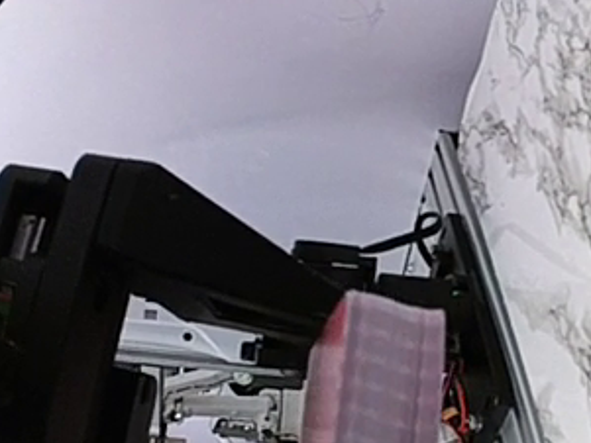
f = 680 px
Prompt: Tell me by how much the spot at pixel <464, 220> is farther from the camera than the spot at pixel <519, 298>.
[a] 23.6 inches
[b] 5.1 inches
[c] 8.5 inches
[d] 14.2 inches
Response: b

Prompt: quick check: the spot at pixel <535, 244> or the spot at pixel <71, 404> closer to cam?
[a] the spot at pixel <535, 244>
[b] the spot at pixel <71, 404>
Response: b

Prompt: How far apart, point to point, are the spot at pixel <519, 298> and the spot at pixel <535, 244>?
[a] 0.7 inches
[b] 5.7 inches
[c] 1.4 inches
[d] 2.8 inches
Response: c

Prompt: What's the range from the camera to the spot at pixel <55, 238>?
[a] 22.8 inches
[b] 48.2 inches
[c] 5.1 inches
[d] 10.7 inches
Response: c

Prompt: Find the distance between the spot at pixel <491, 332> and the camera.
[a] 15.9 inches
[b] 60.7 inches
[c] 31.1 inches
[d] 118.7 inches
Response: a

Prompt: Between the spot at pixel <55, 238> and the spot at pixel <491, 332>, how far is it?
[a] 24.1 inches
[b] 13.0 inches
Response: b

